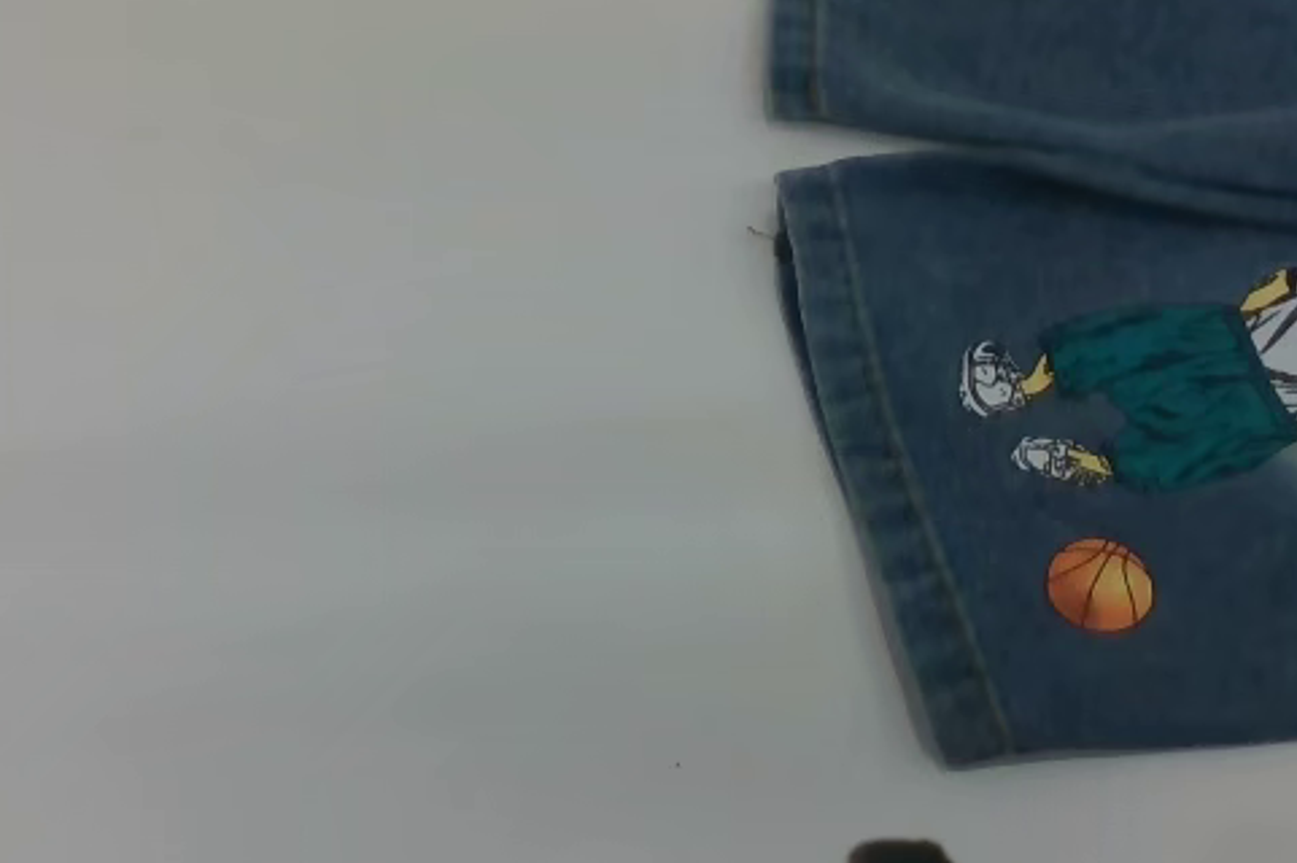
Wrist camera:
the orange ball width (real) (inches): 1.0
